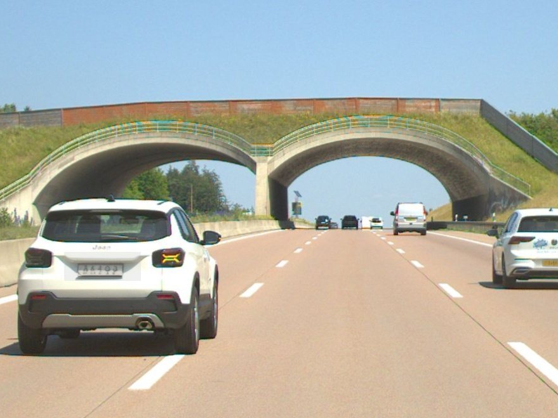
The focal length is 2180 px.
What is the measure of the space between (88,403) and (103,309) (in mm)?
2784

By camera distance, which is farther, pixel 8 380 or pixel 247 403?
pixel 8 380

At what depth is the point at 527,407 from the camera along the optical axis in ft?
52.4

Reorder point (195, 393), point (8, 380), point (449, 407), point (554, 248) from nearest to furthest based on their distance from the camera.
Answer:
point (449, 407)
point (195, 393)
point (8, 380)
point (554, 248)

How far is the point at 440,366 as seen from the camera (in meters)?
19.9

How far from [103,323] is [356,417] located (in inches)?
171

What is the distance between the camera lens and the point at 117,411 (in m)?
15.8

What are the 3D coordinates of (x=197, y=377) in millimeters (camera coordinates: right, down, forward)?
(-700, 1442, 18729)

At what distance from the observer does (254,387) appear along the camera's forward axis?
17937 mm

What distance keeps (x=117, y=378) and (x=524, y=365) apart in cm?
409

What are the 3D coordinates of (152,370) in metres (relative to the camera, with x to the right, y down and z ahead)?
(-1.14, 1.44, 19.53)

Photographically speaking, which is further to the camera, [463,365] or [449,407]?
[463,365]

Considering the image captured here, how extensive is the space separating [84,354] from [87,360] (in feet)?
3.70

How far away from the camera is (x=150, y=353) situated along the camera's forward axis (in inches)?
850

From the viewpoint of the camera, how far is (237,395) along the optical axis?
56.1 feet

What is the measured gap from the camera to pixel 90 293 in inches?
754

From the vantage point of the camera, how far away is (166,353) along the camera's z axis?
21.6m

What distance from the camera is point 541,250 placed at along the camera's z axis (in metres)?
37.0

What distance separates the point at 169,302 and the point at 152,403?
2.88 m

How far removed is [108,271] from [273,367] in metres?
1.73

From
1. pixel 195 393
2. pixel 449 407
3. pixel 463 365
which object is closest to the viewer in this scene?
pixel 449 407

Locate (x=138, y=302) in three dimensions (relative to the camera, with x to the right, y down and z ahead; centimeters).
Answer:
(-124, 82, 1920)

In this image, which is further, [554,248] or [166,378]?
[554,248]
